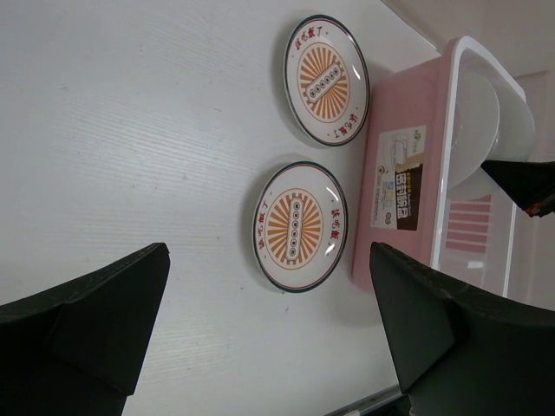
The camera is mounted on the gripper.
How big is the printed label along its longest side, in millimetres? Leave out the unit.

145

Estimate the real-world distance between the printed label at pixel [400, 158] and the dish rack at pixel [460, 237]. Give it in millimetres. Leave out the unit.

296

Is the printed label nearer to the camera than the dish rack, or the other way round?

printed label

